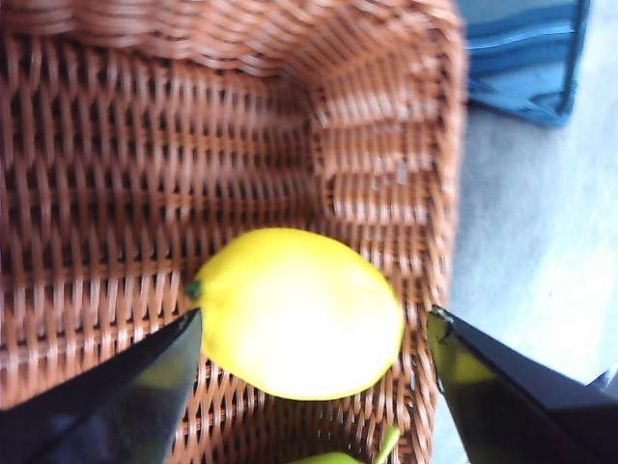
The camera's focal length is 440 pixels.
Aligning the claw with the lemon located at <298, 315> in the end effector's frame takes 0.5 cm to the left and 0.1 cm up.
